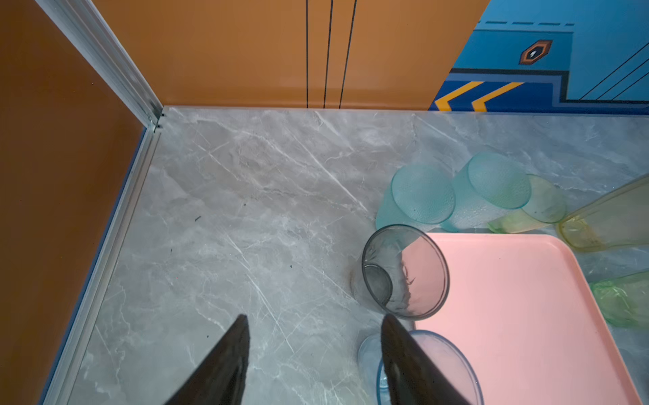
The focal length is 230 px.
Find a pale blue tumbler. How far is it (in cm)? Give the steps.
Position in the image: (492, 187)
Opposite edges: (465, 164), (493, 219)
Size in the image = √((493 − 465)² + (219 − 164)²) = 62 px
Real size ≈ 7.5 cm
Depth = focal length × real size / size in the image = 230 × 7.5 / 62 = 27.8 cm
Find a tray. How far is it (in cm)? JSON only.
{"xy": [519, 315], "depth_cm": 32.6}
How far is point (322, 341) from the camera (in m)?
0.31
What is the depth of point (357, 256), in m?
0.36
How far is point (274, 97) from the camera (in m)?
0.49
